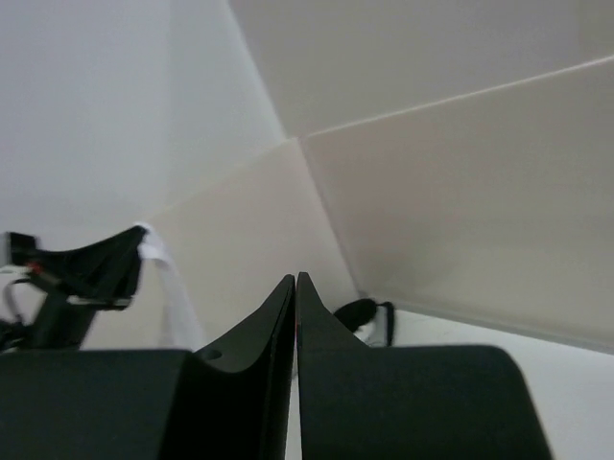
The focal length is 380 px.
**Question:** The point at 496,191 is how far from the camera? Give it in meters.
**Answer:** About 0.750 meters from the camera.

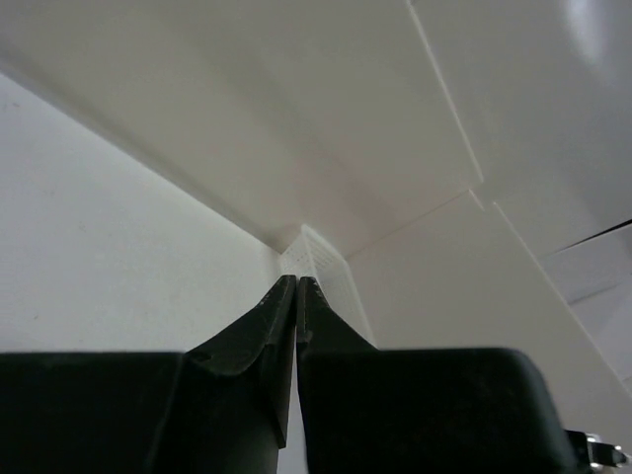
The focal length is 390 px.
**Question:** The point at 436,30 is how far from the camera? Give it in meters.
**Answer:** About 0.676 meters from the camera.

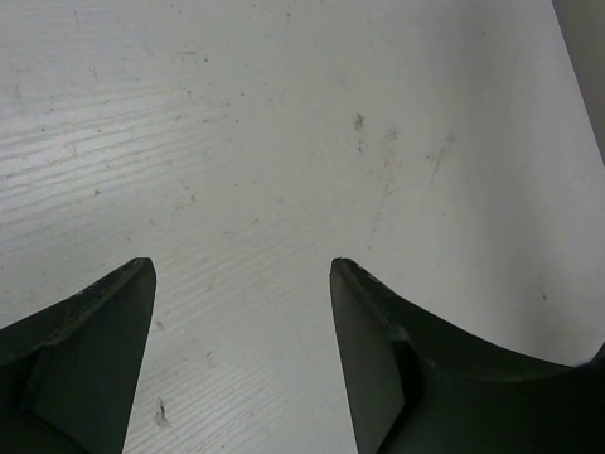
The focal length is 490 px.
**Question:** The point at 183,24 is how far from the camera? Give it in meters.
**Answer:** About 0.228 meters from the camera.

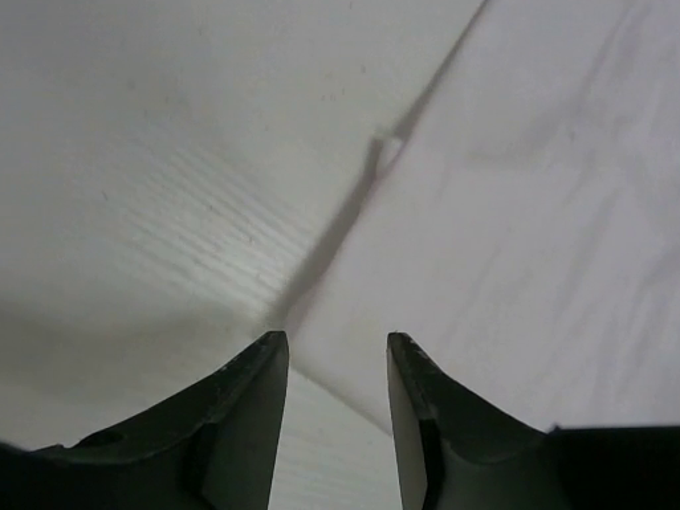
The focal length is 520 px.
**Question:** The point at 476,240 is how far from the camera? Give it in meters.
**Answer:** About 0.248 meters from the camera.

